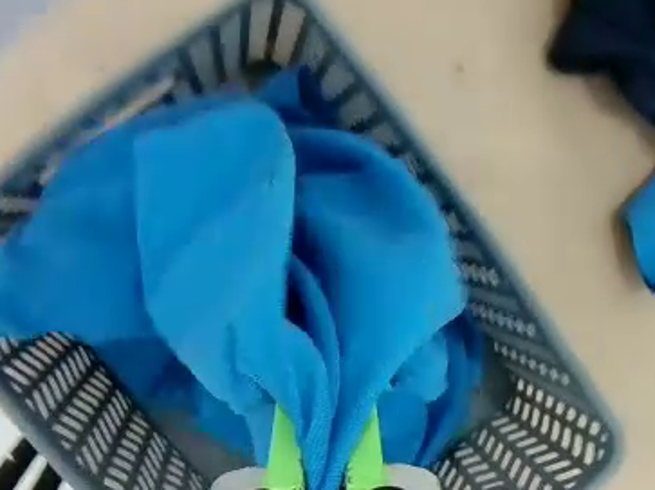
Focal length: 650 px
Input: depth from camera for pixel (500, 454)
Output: I'd say 377 mm.
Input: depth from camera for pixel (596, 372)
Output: I'd say 438 mm.
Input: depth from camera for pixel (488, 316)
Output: I'd say 370 mm.
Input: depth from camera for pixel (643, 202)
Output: I'd say 413 mm.
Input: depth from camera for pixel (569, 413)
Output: I'd say 348 mm.
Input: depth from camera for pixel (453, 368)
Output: I'd say 400 mm.
